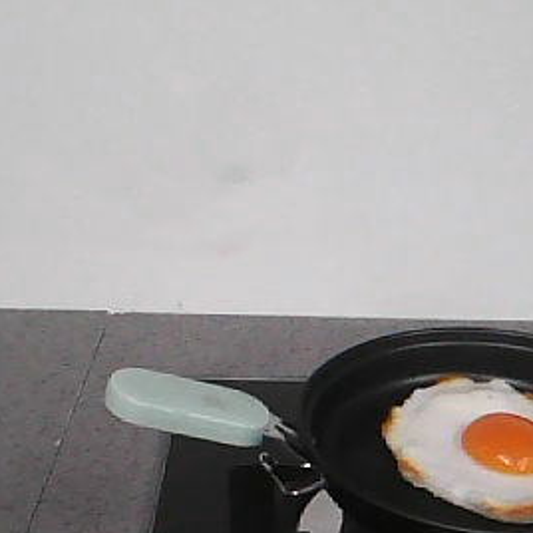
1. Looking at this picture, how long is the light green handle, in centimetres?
Roughly 6.4 centimeters
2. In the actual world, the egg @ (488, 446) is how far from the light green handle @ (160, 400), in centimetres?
Roughly 14.2 centimeters
